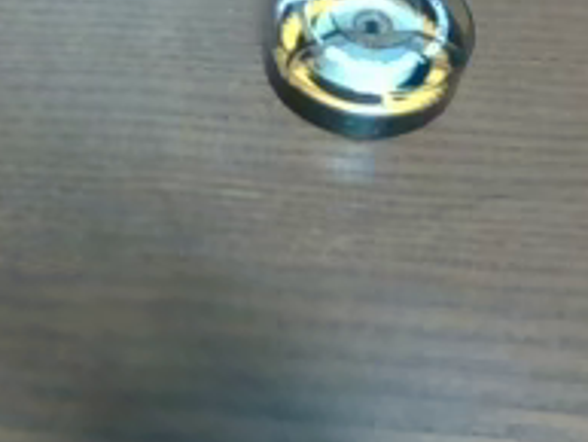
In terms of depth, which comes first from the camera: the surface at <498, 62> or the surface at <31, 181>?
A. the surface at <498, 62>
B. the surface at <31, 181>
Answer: B
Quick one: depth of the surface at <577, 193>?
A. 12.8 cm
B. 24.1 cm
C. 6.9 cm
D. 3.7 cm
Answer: B
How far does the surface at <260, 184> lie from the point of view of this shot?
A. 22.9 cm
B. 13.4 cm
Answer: A
